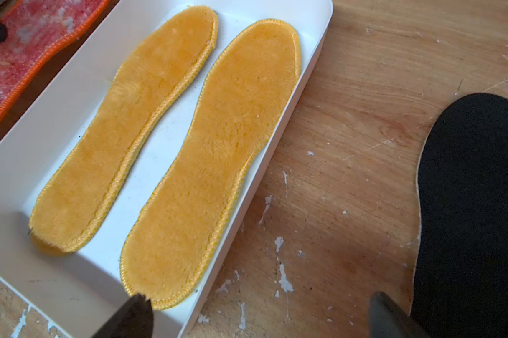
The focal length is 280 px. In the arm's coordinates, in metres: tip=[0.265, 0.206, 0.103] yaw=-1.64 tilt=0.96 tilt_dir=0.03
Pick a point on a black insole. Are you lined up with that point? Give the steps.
Black insole: at (490, 229)
Spot straight below the gripper: (278, 309)
Gap right in the picture ≈ 0.130 m
Gap up in the picture ≈ 0.041 m
Picture right, in the arm's axes = (cos(yaw), sin(yaw)) = (cos(-1.64), sin(-1.64)) = (-0.069, -0.998)
Picture up, in the arm's axes = (-sin(yaw), cos(yaw)) = (0.998, -0.069)
Move = gap right · picture right + gap up · picture up = 0.130 · (-0.069, -0.998) + 0.041 · (0.998, -0.069) = (0.032, -0.133) m
New position = tip + move = (0.265, 0.206) + (0.032, -0.133) = (0.297, 0.073) m
Length of the move = √(0.032² + (-0.133)²) = 0.137 m
Lined up (within 0.02 m)? 0.137 ≥ 0.02, so no
